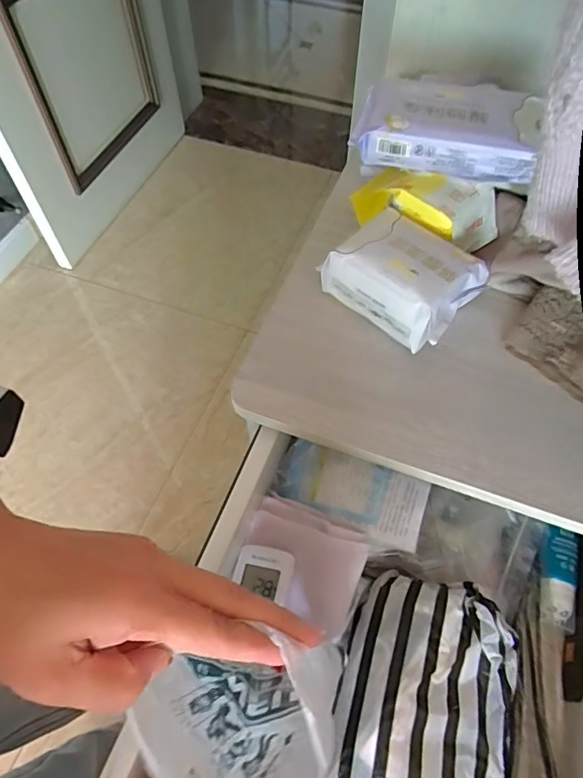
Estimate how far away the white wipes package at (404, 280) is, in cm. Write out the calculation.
Edges: (332, 251), (446, 330)
Physical size ≈ 12.5 cm
Apparent size = √((446 − 332)² + (330 − 251)²) = 139 px
Focal length ≈ 510 px
Distance = focal length × physical size ÷ apparent size = 510 × 12.5 ÷ 139 = 45.9 cm
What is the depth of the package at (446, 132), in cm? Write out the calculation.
Edges: (361, 115), (539, 142)
Physical size ≈ 17.1 cm
Apparent size = √((539 − 361)² + (142 − 115)²) = 180 px
Distance = focal length × physical size ÷ apparent size = 510 × 17.1 ÷ 180 = 48.5 cm
